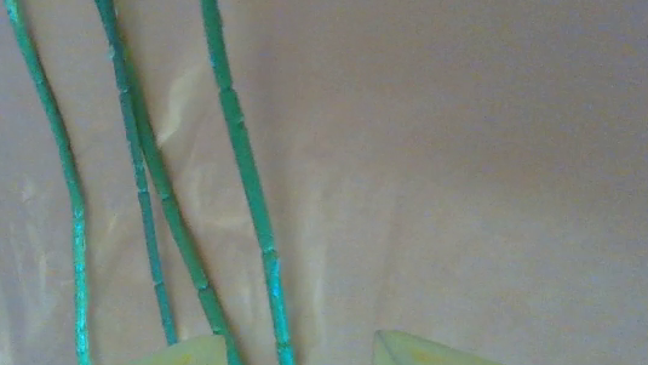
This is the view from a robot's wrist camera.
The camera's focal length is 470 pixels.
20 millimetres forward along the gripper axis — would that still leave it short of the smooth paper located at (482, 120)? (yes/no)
Yes.
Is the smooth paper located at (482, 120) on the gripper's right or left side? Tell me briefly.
Right, that's it.
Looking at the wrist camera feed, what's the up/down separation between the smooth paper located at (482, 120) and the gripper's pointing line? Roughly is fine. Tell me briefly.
32 millimetres up in the tool frame.
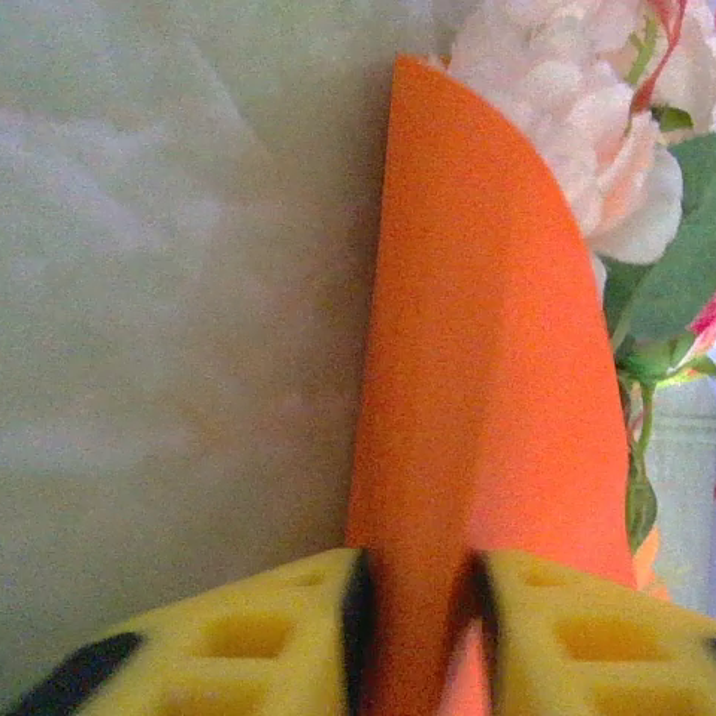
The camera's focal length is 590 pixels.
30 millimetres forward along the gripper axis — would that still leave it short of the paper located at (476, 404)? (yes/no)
No.
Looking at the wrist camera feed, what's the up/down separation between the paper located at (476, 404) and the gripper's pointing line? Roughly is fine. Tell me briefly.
18 millimetres up in the tool frame.
